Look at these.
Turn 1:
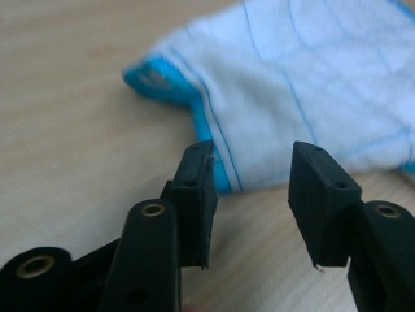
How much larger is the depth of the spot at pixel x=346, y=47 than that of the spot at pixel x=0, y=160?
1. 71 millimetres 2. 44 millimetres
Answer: 1. 71 millimetres
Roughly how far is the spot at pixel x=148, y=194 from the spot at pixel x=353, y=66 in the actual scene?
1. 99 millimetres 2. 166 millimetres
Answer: 2. 166 millimetres
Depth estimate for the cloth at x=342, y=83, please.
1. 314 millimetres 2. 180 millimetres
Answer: 2. 180 millimetres
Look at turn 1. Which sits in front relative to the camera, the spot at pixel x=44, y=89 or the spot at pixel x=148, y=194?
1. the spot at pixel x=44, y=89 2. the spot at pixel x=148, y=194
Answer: 2. the spot at pixel x=148, y=194
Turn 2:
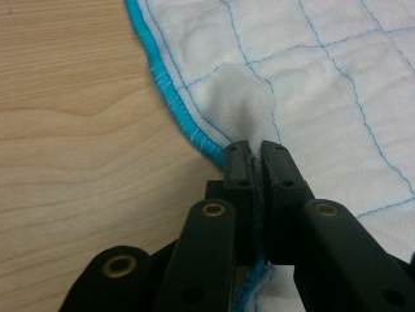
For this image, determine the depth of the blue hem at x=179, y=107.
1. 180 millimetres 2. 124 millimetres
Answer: 2. 124 millimetres
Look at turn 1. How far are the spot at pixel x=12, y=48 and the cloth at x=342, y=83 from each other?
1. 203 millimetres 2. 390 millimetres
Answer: 1. 203 millimetres
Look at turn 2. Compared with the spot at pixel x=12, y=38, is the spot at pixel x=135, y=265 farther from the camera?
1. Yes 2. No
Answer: 2. No
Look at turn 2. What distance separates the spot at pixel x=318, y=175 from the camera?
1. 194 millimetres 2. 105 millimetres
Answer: 2. 105 millimetres
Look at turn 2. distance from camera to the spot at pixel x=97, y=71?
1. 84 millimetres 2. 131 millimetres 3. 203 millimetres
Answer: 2. 131 millimetres
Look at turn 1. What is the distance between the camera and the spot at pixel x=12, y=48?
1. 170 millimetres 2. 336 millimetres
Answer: 1. 170 millimetres
